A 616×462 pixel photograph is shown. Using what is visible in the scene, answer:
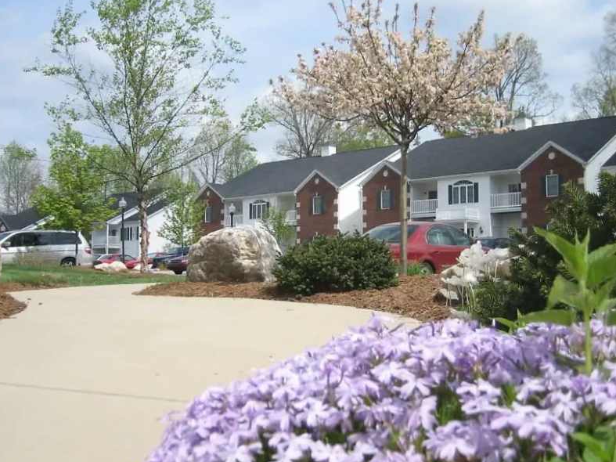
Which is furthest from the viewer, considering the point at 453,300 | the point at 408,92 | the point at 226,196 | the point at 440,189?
the point at 226,196

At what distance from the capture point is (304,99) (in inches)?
597

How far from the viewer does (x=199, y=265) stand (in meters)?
11.9

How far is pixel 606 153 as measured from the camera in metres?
38.0

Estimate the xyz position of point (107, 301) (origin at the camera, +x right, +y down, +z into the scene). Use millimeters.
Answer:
(-2566, 897, 8751)

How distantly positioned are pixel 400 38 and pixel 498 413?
13450 mm

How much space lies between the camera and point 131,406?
12.8 ft

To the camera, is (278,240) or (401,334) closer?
(401,334)

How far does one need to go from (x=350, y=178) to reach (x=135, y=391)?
42.1 metres

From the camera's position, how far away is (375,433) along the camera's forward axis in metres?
1.48

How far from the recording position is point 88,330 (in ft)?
20.8

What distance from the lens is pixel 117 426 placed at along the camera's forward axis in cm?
356

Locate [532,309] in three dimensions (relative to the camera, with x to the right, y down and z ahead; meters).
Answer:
(1.50, 0.52, 4.54)

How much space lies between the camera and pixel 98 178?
25.8 m

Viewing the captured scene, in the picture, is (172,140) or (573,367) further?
(172,140)

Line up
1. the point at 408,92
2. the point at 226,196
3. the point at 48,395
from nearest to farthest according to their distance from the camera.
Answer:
1. the point at 48,395
2. the point at 408,92
3. the point at 226,196

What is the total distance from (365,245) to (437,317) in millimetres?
2531

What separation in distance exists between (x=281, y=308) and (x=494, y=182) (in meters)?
36.6

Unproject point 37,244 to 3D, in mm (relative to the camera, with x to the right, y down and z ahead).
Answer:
(-12325, 624, 31193)

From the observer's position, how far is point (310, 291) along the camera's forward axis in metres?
9.11

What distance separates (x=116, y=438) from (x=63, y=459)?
0.98 feet

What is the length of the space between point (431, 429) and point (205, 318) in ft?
18.8

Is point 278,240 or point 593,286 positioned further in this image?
point 278,240
